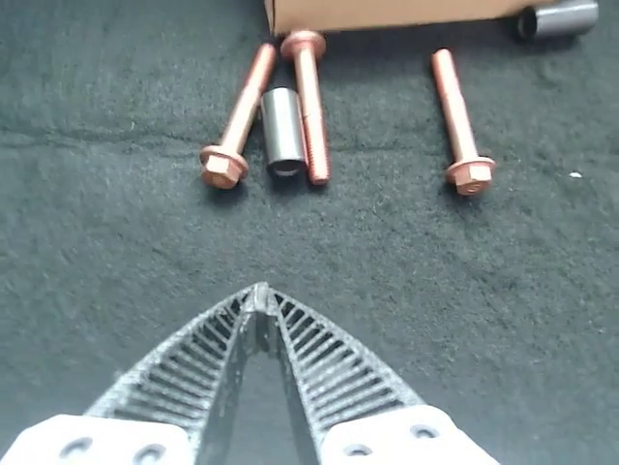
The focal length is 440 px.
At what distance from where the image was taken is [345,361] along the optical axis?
3.86 inches

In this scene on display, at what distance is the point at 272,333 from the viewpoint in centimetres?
12.0

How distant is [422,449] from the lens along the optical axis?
0.073 metres

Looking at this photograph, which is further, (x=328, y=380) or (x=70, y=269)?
(x=70, y=269)

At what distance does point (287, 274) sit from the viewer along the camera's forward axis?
191mm

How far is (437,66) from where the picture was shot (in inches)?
9.23

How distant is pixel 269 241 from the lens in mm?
198

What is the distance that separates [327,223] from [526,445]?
0.116m

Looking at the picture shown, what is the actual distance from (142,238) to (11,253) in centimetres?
5.9

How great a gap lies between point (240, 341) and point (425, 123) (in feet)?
0.533

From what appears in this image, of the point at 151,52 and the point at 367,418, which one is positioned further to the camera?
the point at 151,52

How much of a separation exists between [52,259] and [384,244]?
0.149 m

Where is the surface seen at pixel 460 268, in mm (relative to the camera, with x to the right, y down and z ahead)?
(65, 17, 190)

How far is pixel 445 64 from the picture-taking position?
23.3 cm

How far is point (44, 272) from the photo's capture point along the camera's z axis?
7.61 inches

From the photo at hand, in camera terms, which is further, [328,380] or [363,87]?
[363,87]

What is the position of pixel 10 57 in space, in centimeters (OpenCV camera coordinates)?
(-17.5, -10.0, 25.3)

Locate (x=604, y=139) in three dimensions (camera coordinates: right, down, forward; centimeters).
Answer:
(14.8, -4.5, 22.1)

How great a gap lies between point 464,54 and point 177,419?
0.796 ft

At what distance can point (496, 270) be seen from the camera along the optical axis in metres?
0.190

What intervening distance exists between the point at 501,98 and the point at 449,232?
89 millimetres
